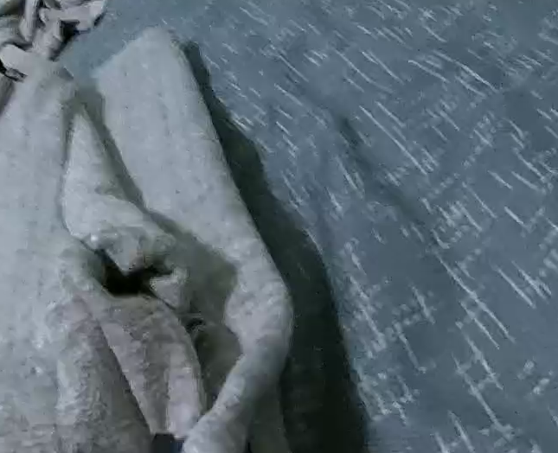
If I'm looking through this camera, how far away is the surface at (115,143)? Answer in centimetres. Spell it out.
twenty-four centimetres
Need the farther of the surface at (52,412) and the surface at (152,253) from the camera.
the surface at (152,253)
From the camera, how far is the surface at (543,241)? Answer in centimetres. Spell it out.
twelve centimetres
Report the depth value at the surface at (492,252). Answer in centimetres. Spell it out.
twelve centimetres
distance from the surface at (152,253) to the surface at (115,143)? Answer in centimetres. Spell it out.
eleven centimetres
What depth would a depth sensor at the camera report for the surface at (178,406)? Answer in centimetres. Spell it out.
twelve centimetres
Is the surface at (490,193) at less than 18 centimetres from the camera?
yes
